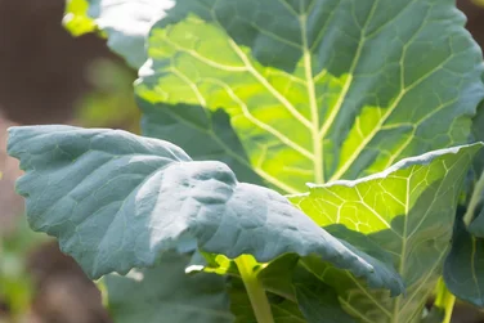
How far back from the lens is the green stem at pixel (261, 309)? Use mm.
approximately 488 mm
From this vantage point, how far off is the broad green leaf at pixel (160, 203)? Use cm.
approximately 42.1 cm
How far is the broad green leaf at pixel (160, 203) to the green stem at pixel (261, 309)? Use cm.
approximately 7.8 cm
